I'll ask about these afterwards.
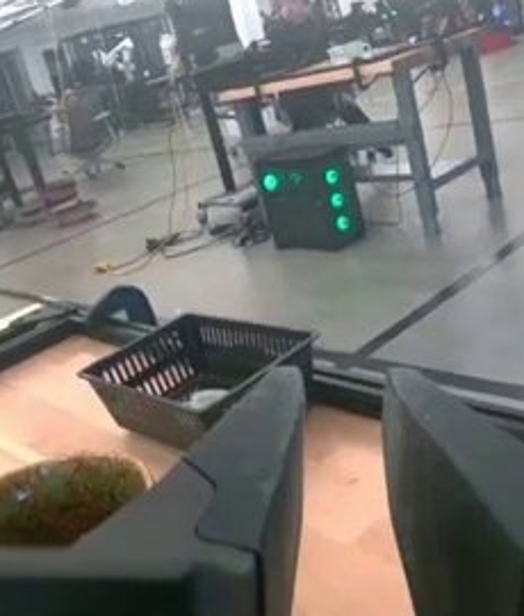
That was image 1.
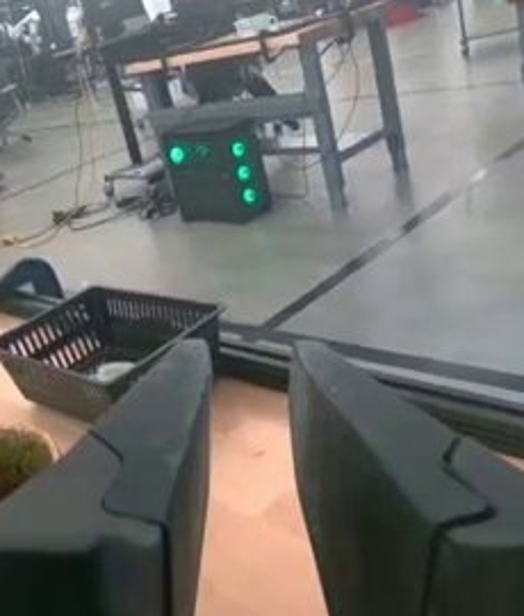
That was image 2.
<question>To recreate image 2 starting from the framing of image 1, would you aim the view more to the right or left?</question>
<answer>right</answer>
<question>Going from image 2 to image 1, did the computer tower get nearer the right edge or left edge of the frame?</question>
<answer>right edge</answer>
